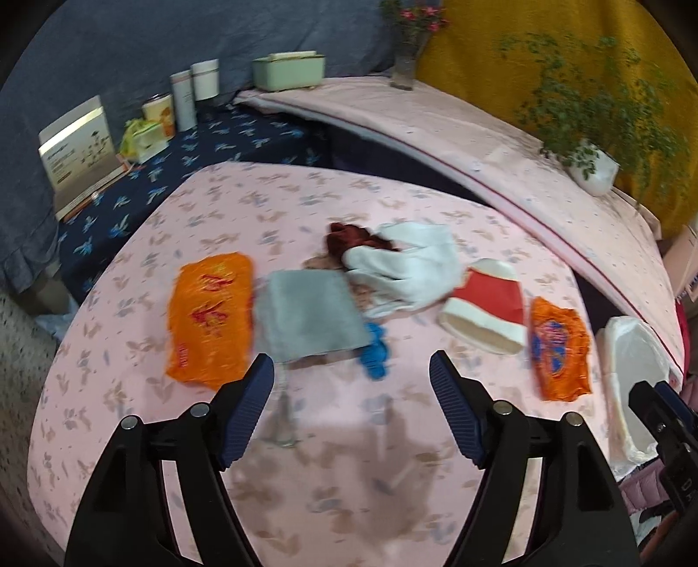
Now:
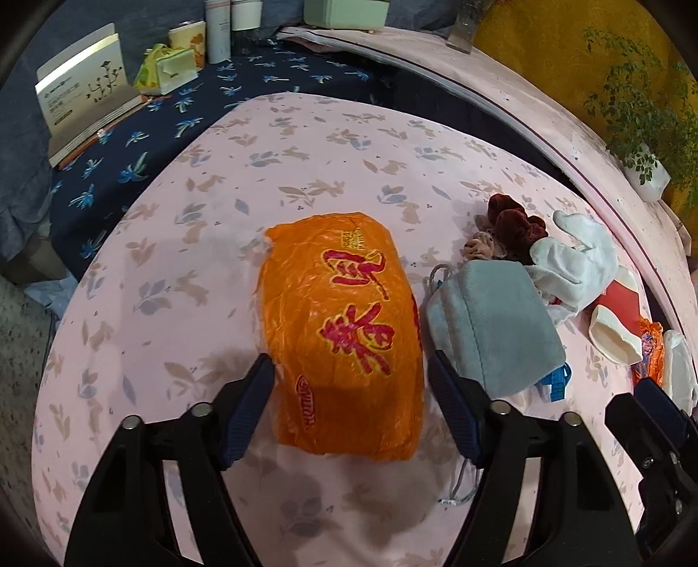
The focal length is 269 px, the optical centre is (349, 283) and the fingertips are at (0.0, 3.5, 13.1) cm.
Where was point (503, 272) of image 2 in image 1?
[307, 277]
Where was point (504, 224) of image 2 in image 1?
[331, 244]
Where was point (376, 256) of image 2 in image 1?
[231, 276]
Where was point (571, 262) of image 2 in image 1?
[390, 263]
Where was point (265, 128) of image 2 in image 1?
[202, 196]
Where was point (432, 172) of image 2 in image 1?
[305, 215]
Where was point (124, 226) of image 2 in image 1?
[111, 268]
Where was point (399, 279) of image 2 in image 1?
[241, 289]
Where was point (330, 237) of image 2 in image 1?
[207, 268]
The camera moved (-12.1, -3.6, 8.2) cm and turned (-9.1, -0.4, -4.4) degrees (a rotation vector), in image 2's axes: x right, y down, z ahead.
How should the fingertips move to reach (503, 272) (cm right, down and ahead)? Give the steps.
In image 1: (307, 277)
Lens distortion: too large to triangulate
Estimated depth: about 13.8 cm
Right of the camera: about 8.9 cm
Down from the camera: about -0.6 cm
Offset = (right, down, depth) - fingertips = (8.9, -0.6, 13.8) - (0.0, 3.5, 13.1) = (8.9, -4.1, 0.7) cm
Between the fingers? no
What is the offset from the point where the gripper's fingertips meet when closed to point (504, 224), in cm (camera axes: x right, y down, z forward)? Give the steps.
In image 1: (331, 244)
Lens distortion: too large to triangulate
Estimated depth: about 16.0 cm
Right of the camera: about 10.6 cm
Down from the camera: about -4.0 cm
Offset = (right, down, depth) - fingertips = (10.6, -4.0, 16.0) - (0.0, 3.5, 13.1) = (10.6, -7.5, 2.9) cm
Between the fingers? no
